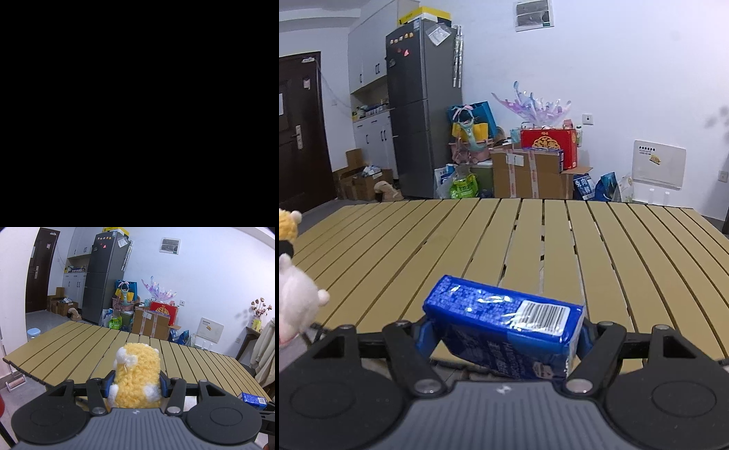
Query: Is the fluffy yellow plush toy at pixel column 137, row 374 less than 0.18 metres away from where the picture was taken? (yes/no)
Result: Yes.
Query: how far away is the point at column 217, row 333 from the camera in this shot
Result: About 1.90 metres from the camera.
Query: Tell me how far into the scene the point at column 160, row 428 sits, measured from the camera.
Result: Somewhere near 0.05 metres.
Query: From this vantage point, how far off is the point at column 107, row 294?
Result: Approximately 2.14 metres.
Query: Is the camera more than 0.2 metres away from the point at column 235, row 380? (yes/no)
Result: Yes.
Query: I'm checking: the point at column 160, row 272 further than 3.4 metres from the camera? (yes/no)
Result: No.
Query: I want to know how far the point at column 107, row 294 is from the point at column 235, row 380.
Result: Best guess: 2.20 metres.
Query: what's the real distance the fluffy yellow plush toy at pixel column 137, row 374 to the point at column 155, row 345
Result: Just about 0.56 metres.
